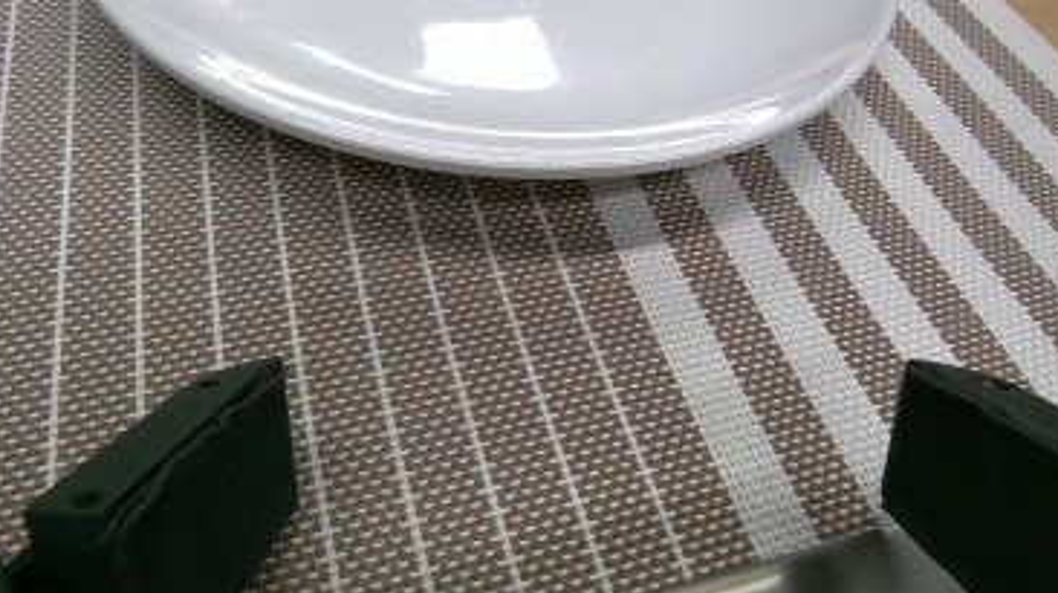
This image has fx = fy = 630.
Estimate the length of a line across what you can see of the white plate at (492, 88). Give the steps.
Physical size ≈ 12.8 cm
Edge pixels: (195, 88), (845, 88)
Apparent size = 845 − 195 = 650 px
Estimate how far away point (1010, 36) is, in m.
0.179
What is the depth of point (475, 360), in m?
0.112
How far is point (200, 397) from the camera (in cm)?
7.2
